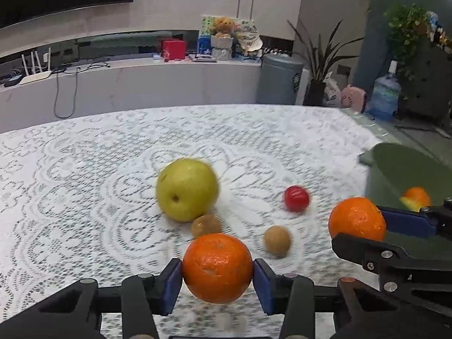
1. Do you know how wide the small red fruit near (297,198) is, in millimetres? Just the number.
33
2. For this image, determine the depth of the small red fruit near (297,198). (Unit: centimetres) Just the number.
28.1
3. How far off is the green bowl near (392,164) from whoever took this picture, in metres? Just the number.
0.305
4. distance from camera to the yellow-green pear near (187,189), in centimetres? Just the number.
23.0
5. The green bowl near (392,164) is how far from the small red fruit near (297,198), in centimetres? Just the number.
16.2
